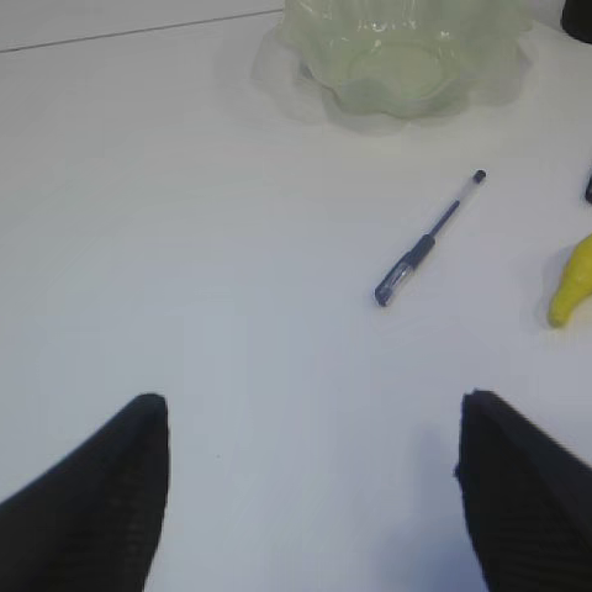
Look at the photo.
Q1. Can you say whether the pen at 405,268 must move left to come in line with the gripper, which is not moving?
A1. Yes.

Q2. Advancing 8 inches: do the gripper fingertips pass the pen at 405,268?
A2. No.

